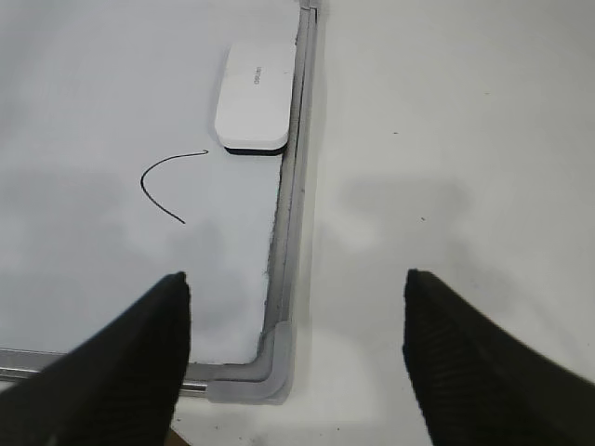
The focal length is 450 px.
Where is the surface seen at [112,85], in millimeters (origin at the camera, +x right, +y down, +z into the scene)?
(-179, -114, 438)

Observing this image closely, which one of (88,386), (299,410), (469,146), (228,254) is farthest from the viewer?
(469,146)

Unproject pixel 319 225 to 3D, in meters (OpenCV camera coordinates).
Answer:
(0.016, 0.015, 0.360)

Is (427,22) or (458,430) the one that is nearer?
(458,430)

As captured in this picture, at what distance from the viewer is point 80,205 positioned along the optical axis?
14.10 inches

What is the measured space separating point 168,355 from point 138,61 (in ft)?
1.38

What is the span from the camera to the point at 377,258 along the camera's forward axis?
34.3 cm

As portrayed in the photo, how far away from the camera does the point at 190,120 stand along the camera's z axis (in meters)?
0.41

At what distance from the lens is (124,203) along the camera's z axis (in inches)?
14.12

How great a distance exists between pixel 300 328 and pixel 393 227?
0.11m

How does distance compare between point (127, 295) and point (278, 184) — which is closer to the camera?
point (127, 295)

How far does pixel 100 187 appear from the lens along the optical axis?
1.208 ft

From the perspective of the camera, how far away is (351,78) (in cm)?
45.8

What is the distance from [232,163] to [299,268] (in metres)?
0.11

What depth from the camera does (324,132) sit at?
1.366 ft

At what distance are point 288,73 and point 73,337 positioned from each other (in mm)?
262

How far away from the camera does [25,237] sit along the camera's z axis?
0.34 m

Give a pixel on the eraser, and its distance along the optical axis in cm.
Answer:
(255,96), 38.4 cm
